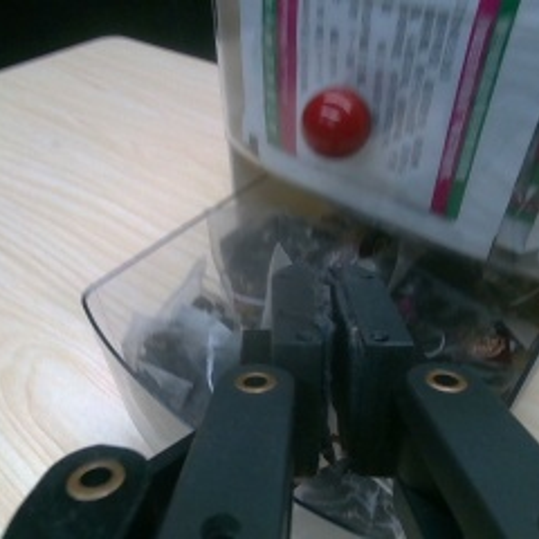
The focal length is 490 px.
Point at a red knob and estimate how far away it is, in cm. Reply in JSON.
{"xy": [337, 122], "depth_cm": 11.4}
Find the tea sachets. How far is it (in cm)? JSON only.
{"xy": [187, 337], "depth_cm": 15.5}
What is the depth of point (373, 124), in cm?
12.1
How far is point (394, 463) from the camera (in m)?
0.079
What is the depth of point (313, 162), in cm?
14.1
